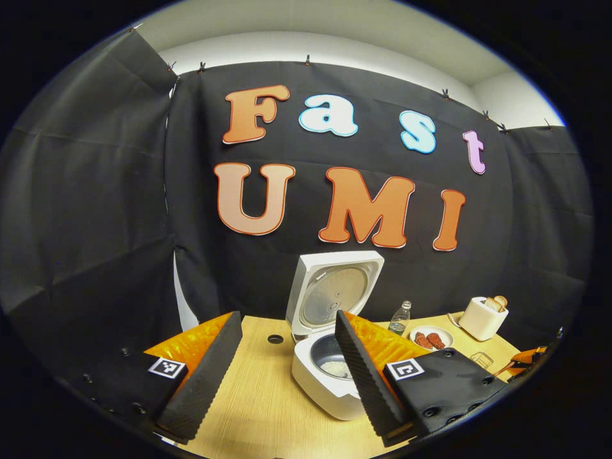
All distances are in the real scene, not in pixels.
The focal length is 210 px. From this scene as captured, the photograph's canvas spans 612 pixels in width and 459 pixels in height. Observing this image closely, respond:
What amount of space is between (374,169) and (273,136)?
0.415m

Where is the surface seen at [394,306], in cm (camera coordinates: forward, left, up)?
(79.9, -40.7, -39.1)

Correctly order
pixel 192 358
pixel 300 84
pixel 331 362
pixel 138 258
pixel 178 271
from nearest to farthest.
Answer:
pixel 192 358
pixel 331 362
pixel 138 258
pixel 300 84
pixel 178 271

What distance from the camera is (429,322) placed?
0.727m

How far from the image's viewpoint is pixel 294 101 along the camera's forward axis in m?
0.688

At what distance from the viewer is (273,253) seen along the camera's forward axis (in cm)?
80.1

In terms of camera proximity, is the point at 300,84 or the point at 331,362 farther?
the point at 300,84

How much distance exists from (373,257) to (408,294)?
1.707 ft

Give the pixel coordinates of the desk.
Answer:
[254, 408]

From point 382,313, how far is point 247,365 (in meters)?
0.624

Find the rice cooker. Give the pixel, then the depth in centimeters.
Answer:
(325, 382), 29.6 centimeters

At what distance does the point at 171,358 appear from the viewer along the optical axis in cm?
6.7

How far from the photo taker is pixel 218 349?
91mm

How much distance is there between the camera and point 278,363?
48.9 centimetres

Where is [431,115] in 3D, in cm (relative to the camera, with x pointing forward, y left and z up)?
(68.2, -61.5, 60.9)

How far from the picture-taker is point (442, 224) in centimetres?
75.2

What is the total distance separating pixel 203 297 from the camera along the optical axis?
872mm

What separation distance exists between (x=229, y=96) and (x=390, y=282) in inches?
45.63
